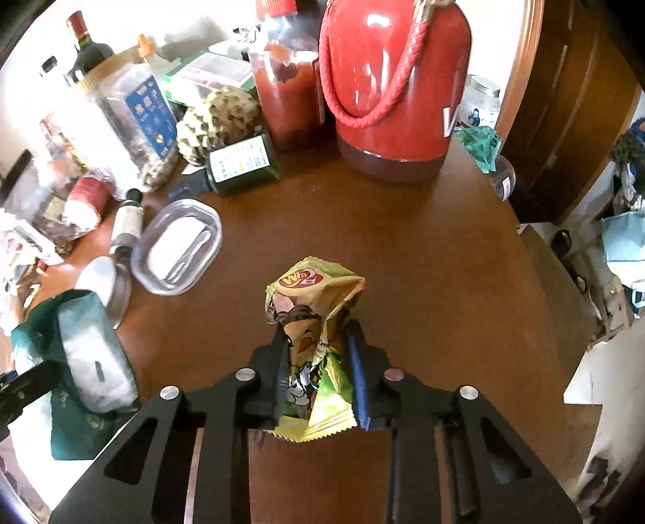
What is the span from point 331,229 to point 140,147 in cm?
22.4

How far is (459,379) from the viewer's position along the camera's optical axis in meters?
0.106

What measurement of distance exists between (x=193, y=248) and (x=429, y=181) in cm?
18.3

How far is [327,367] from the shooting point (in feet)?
0.323

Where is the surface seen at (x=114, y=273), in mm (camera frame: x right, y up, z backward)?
(-152, -5, -141)

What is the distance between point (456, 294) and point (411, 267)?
3.2 centimetres

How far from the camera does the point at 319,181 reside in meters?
0.176

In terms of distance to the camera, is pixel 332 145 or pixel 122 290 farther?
pixel 332 145

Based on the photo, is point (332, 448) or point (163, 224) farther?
point (163, 224)

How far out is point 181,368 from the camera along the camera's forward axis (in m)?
0.126

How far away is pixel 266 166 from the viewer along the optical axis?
0.171 m

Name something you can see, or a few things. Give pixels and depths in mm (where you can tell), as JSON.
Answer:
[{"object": "dark bottle", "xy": [242, 165], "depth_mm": 169}, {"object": "clear lidded tub", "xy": [177, 246]}, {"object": "red flask", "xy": [395, 85]}, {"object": "brown tabletop", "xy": [423, 250], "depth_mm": 142}, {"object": "yellow-green snack packet", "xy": [313, 323], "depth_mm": 103}]

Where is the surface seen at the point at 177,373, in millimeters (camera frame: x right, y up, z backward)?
(-85, -66, -125)

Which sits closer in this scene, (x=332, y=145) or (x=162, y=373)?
(x=162, y=373)

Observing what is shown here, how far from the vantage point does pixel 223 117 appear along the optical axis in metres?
0.181

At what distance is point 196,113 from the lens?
183 mm

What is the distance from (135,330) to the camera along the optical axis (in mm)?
140

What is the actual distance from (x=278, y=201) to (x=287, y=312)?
0.316 feet
